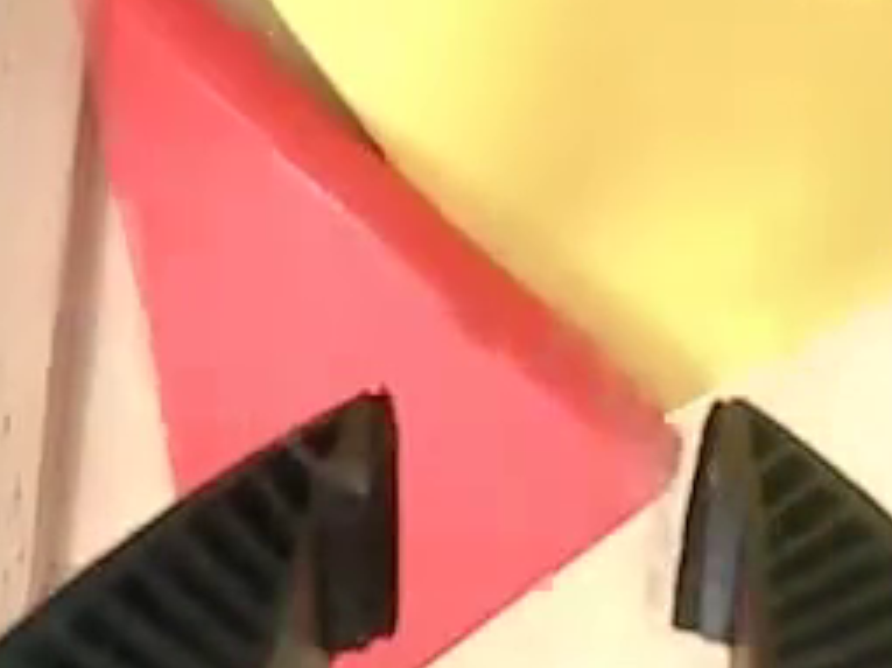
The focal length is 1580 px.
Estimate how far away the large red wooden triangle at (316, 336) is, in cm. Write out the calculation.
Real span ~ 7.0 cm
Edge pixels: (89, 28), (513, 602)
Span in pixels = sqrt((513 - 89)**2 + (602 - 28)**2) = 714 px
Depth = focal length * real span / span in pixels = 1580 * 7.0 / 714 = 15.5 cm
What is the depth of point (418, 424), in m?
0.155
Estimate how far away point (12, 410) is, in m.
0.162
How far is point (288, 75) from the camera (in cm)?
14.9
